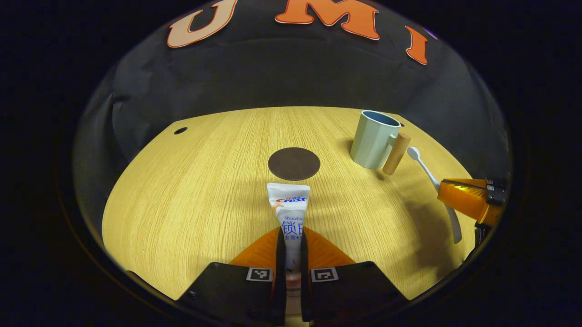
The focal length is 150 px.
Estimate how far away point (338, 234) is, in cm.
14.8
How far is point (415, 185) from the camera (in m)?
0.200
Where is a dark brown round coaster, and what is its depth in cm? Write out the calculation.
Location: (293, 163)
Opposite edges: (267, 164), (320, 164)
Span in the image = 320 - 267 = 53 px
Actual span ~ 8.8 cm
Distance = focal length * actual span / span in the image = 150 * 8.8 / 53 = 24.9 cm
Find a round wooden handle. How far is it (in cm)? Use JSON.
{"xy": [397, 154], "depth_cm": 16.4}
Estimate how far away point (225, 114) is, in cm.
41.8
